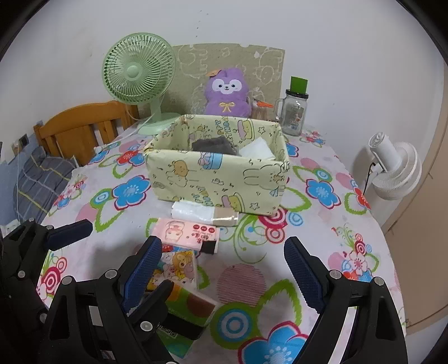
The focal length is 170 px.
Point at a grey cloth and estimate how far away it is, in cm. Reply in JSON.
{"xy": [214, 145], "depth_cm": 26.4}
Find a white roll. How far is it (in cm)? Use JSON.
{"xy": [204, 212], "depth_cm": 24.4}
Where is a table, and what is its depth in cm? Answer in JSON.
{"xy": [336, 238], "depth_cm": 22.3}
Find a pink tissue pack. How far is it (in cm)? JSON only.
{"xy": [186, 232], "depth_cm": 22.5}
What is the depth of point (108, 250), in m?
0.20
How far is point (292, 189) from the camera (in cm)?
30.5
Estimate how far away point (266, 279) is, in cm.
18.6
